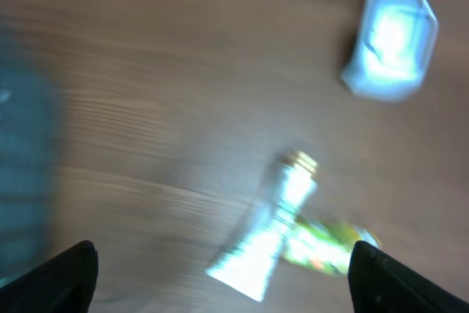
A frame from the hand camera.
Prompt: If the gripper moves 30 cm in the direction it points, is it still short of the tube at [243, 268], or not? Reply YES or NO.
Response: NO

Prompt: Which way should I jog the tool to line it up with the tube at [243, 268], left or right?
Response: right

